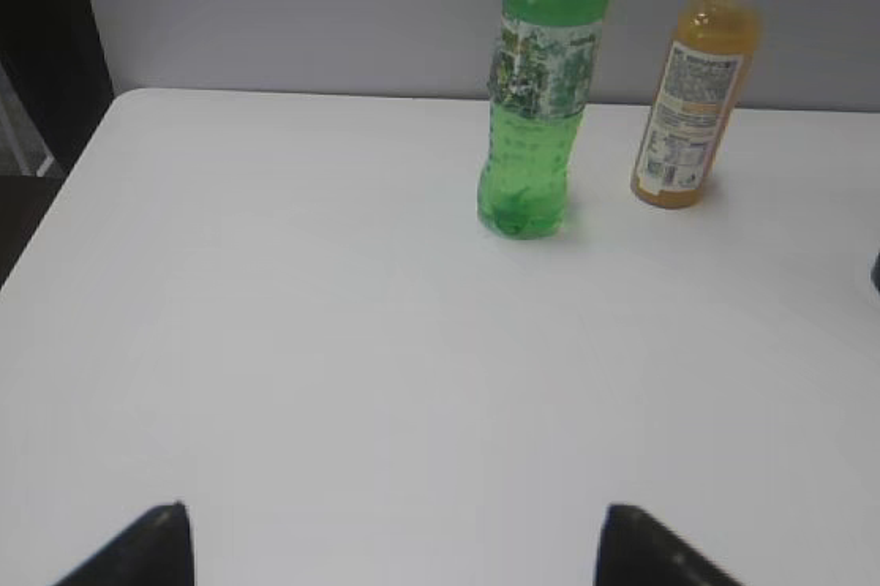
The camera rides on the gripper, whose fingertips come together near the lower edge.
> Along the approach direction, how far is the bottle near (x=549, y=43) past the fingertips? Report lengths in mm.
roughly 397 millimetres
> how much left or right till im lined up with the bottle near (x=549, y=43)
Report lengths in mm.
96 millimetres right
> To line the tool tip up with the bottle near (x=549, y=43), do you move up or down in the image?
up
